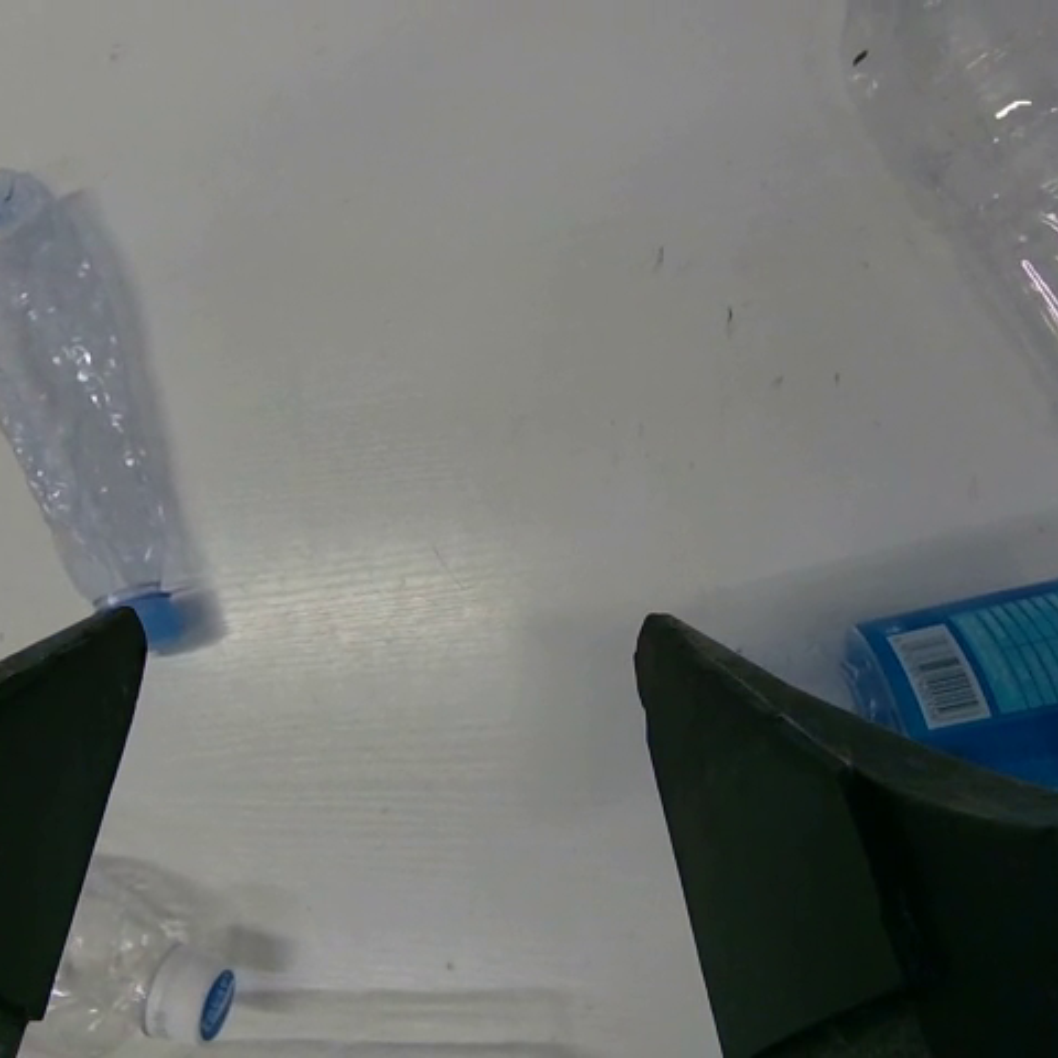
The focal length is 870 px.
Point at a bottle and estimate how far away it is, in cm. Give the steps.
Position in the image: (34, 314)
Edges: (6, 438), (145, 376)
Size in the image = sqrt((145 - 6)^2 + (438 - 376)^2) = 152 px
Actual size: about 6.4 cm
Depth = focal length * actual size / size in the image = 870 * 6.4 / 152 = 36.6 cm
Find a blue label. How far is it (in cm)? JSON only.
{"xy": [219, 997], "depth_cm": 31.8}
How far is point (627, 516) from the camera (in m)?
0.322
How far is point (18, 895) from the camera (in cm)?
10.7
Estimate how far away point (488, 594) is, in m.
0.334
